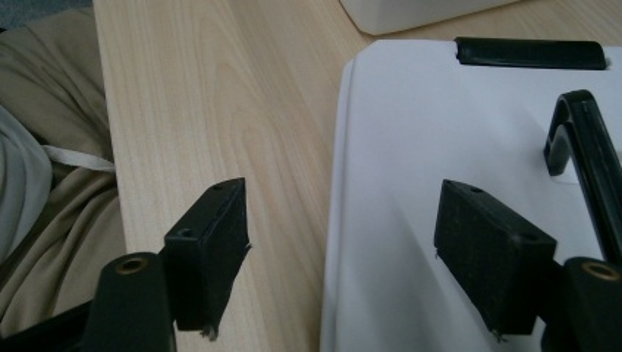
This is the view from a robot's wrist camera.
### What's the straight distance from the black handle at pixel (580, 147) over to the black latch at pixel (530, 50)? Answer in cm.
The distance is about 9.7 centimetres.

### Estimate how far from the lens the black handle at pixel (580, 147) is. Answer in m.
Somewhere near 0.082 metres.

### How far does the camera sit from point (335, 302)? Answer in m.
Maybe 0.118 metres.

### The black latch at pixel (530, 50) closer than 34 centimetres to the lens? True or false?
True.

